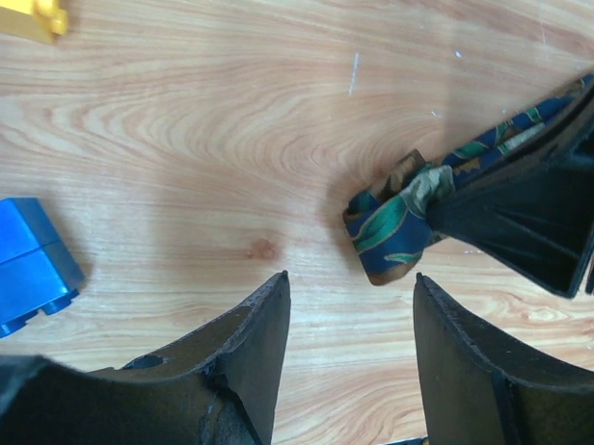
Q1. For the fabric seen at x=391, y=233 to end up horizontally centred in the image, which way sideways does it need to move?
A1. Left

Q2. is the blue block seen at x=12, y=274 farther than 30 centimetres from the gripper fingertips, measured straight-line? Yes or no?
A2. No

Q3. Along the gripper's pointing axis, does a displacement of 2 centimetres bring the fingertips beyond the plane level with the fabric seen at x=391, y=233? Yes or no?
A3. No

